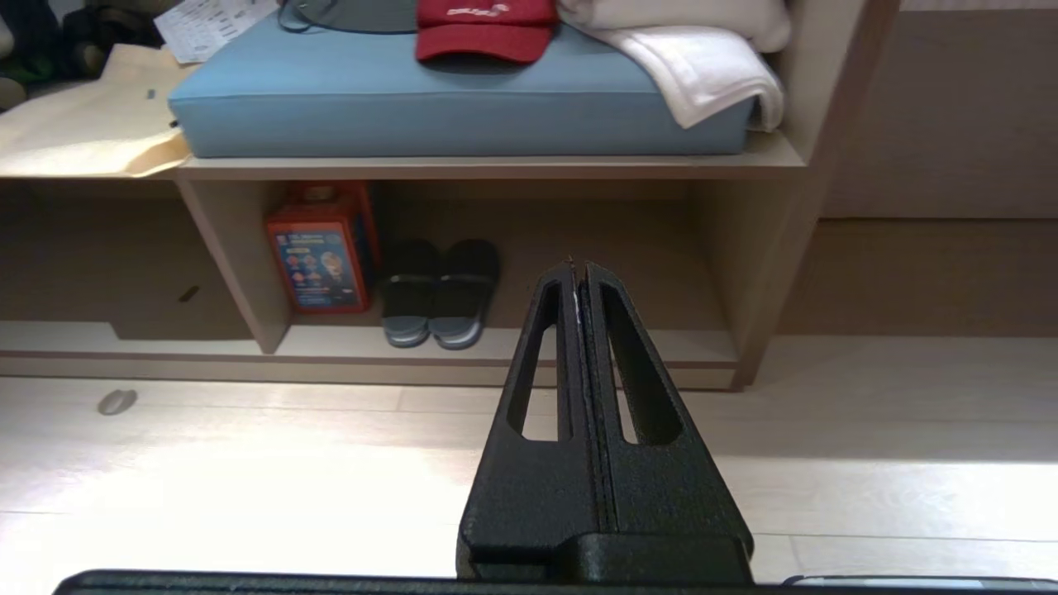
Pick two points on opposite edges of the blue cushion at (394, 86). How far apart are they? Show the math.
Real size ≈ 57.4 cm
Edge pixels: (178, 88), (654, 85)
Size in the image = √((654 - 178)² + (88 - 85)²) = 476 px
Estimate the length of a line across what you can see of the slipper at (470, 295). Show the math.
Real size ≈ 9.7 cm
Edge pixels: (438, 287), (490, 301)
Size in the image = √((490 - 438)² + (301 - 287)²) = 54 px
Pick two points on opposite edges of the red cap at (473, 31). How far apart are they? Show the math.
Real size ≈ 17.1 cm
Edge pixels: (418, 31), (552, 31)
Size in the image = 552 - 418 = 134 px
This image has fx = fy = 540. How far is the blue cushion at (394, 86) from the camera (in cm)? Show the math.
Distance from the camera = focal length · real size / size in the image = 540 · 57.4 / 476 = 65.1 cm
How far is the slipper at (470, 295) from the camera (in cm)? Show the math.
Distance from the camera = focal length · real size / size in the image = 540 · 9.7 / 54 = 97.0 cm
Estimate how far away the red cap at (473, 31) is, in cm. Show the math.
Distance from the camera = focal length · real size / size in the image = 540 · 17.1 / 134 = 68.9 cm
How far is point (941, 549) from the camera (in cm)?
72.1
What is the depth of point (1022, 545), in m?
0.722
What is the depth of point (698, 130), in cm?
64.1
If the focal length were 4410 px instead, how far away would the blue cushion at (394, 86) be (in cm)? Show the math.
Distance from the camera = focal length · real size / size in the image = 4410 · 57.4 / 476 = 531.8 cm
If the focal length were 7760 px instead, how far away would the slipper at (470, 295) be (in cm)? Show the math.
Distance from the camera = focal length · real size / size in the image = 7760 · 9.7 / 54 = 1393.9 cm
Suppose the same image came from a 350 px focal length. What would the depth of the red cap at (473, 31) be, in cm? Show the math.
Distance from the camera = focal length · real size / size in the image = 350 · 17.1 / 134 = 44.7 cm
